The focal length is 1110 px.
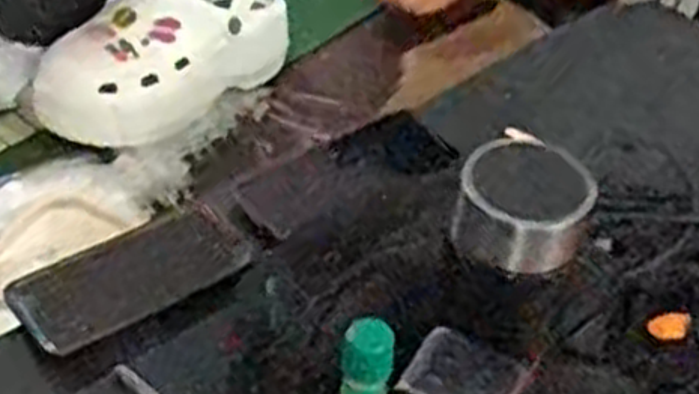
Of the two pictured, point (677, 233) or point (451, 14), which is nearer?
point (677, 233)

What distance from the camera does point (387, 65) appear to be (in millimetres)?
1099

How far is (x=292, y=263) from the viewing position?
705 millimetres

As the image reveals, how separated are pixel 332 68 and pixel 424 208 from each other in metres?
0.415

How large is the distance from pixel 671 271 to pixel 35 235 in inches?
17.64

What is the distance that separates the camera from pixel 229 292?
71.1 cm

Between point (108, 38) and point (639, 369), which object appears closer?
point (639, 369)

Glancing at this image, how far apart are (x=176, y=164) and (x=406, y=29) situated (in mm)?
308

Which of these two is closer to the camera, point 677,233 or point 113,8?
point 677,233

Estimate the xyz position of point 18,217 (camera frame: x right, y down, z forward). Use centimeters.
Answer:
(-25.0, 1.6, 82.2)

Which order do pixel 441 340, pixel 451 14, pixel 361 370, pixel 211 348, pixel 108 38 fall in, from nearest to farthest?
pixel 361 370 < pixel 441 340 < pixel 211 348 < pixel 108 38 < pixel 451 14

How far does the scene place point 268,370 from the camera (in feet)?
2.169

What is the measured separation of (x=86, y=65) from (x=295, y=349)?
1.241ft

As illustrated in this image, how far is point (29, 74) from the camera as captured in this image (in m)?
0.926

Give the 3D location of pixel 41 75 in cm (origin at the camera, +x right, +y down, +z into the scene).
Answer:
(-26.3, -10.4, 92.7)

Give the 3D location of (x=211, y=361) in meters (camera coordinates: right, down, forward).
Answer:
(-0.085, 0.101, 0.679)

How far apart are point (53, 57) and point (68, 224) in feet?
0.552

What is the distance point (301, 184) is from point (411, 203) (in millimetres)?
85

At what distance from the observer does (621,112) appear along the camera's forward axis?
86.5 cm

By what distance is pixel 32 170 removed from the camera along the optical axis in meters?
0.920

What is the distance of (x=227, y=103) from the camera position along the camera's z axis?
1.000 metres

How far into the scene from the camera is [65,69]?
923mm

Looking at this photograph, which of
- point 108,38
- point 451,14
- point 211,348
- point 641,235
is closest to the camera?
point 211,348
